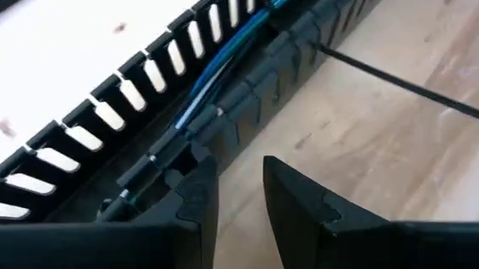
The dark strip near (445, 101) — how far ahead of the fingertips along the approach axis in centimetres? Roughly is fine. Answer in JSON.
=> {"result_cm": 4}
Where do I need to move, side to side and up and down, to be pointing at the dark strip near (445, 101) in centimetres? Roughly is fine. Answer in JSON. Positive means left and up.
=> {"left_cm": -11, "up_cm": 2}
